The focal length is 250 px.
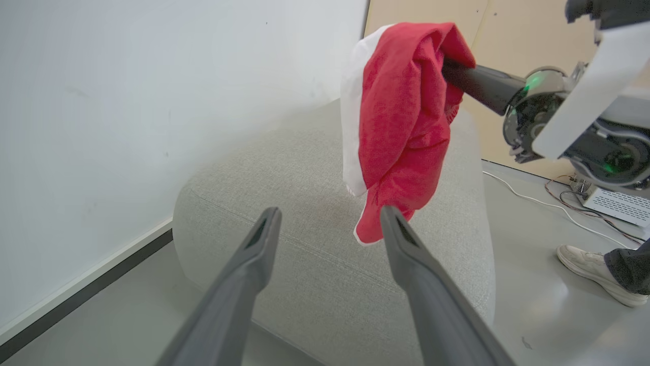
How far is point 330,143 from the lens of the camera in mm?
534

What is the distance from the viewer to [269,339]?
1.788ft

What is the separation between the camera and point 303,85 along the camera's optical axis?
3.536 feet

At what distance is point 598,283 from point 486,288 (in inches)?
34.32

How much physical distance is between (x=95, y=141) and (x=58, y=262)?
0.26 metres

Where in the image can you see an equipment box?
(616,203)

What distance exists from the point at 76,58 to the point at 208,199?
335 mm

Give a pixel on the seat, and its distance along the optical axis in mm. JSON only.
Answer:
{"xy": [315, 213], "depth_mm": 379}

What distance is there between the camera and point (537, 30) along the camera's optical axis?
1.06 metres

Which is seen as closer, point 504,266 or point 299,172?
point 299,172

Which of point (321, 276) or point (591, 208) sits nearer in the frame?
point (321, 276)

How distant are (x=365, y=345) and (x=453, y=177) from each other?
1.139 ft

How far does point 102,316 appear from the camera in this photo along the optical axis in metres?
0.53

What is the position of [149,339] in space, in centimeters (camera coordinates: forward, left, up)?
(50.9, 37.6, -30.9)

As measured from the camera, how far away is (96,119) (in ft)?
1.50

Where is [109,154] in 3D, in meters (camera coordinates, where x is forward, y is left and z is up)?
(0.500, 0.451, 0.083)

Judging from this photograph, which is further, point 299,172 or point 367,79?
point 299,172

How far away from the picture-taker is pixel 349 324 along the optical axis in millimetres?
337

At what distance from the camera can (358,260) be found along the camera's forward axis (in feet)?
1.11
